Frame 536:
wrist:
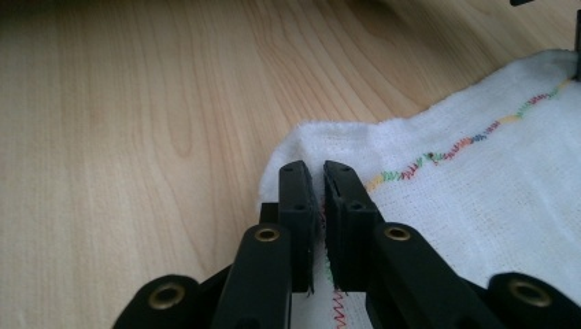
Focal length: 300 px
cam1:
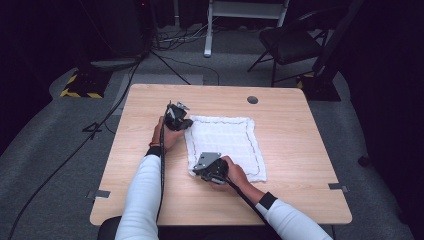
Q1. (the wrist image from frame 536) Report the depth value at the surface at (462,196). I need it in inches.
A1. 4.8 in.

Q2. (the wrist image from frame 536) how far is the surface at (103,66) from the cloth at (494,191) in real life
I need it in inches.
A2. 7.2 in.

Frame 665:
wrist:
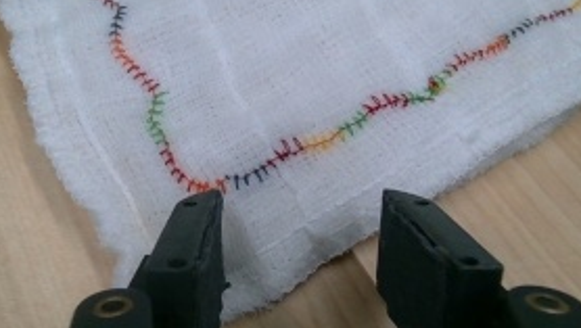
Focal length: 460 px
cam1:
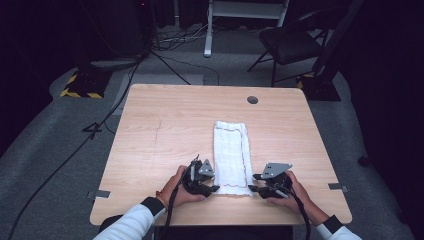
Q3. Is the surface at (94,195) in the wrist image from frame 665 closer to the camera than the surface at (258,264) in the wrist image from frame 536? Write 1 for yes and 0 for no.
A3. 0

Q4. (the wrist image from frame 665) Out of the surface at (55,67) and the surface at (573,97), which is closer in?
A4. The surface at (55,67).

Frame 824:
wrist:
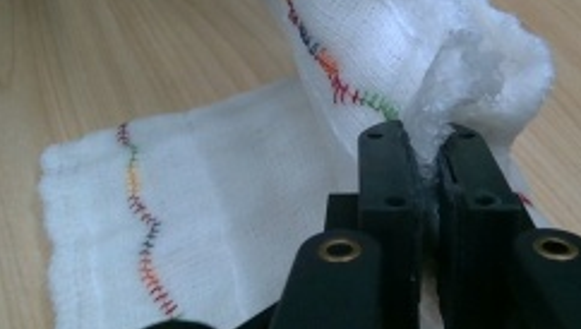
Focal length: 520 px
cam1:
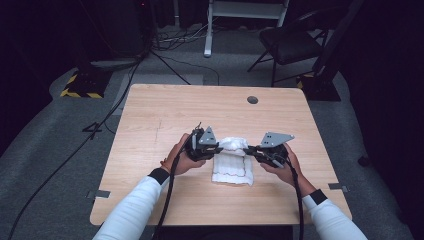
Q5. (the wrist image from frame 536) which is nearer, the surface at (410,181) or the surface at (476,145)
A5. The surface at (410,181).

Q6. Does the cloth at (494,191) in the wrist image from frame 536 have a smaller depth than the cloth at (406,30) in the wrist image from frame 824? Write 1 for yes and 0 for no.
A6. 0

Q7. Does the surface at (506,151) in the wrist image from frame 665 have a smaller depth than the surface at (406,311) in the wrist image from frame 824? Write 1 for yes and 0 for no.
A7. 0

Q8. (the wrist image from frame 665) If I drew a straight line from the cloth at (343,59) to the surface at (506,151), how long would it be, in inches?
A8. 2.1 in.

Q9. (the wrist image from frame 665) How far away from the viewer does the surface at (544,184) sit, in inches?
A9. 5.2 in.

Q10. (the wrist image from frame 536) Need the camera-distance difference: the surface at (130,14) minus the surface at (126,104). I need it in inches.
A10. 0.9 in.

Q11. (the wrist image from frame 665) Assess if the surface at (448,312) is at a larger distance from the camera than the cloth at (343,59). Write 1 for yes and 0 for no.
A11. 0

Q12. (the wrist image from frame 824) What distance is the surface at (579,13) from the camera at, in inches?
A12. 10.0 in.

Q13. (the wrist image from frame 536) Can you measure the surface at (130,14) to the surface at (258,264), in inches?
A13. 6.0 in.

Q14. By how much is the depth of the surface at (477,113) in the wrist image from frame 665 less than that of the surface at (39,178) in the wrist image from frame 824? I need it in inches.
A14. 2.7 in.

